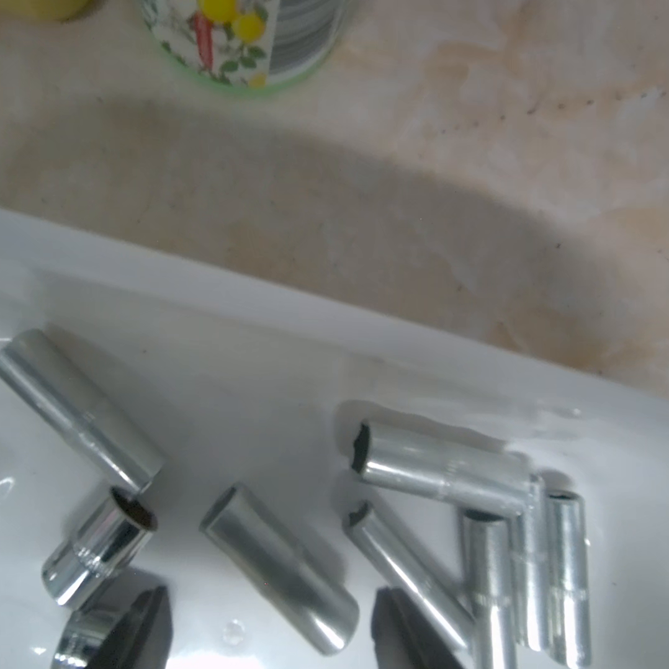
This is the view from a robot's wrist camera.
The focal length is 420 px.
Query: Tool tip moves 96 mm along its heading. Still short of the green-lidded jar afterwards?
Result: no
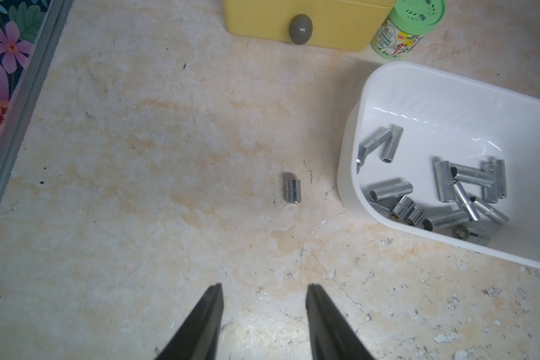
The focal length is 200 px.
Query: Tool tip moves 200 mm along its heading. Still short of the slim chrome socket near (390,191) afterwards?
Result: no
